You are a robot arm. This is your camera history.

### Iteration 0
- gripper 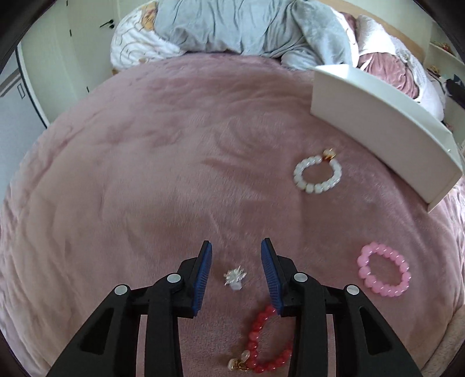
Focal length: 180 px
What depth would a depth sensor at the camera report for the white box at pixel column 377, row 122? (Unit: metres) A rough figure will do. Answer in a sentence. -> The camera is separated from the white box at pixel column 377, row 122 by 0.18 m.
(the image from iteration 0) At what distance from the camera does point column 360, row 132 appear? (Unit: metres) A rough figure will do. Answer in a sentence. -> Measured from the camera, point column 360, row 132 is 0.22 m away.

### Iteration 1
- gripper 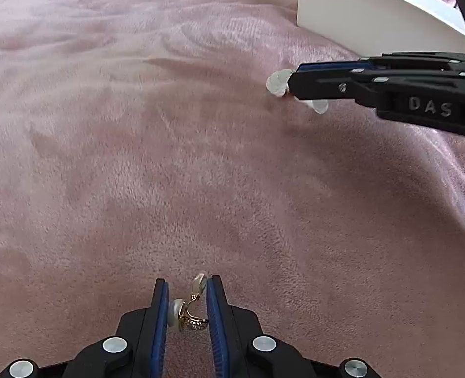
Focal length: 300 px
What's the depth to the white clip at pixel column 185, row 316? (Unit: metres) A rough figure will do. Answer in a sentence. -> The estimated depth of the white clip at pixel column 185, row 316 from the camera is 0.12 m.
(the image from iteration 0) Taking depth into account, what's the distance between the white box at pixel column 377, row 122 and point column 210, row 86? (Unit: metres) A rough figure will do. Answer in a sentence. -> A straight line from the white box at pixel column 377, row 122 to point column 210, row 86 would be 0.37 m long.
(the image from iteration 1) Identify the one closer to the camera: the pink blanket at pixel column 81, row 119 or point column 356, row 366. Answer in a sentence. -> Between the pink blanket at pixel column 81, row 119 and point column 356, row 366, the one more in the foreground is point column 356, row 366.
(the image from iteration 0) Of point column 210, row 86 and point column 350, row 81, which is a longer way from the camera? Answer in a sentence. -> Between point column 350, row 81 and point column 210, row 86, the one that lies farther from the camera is point column 210, row 86.
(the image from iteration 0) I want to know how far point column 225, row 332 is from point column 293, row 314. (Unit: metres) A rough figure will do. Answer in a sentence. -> Measured point to point, point column 225, row 332 and point column 293, row 314 are 0.09 m apart.
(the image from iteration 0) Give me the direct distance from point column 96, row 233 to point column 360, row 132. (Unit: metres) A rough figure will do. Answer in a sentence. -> The straight-line distance between point column 96, row 233 and point column 360, row 132 is 0.40 m.
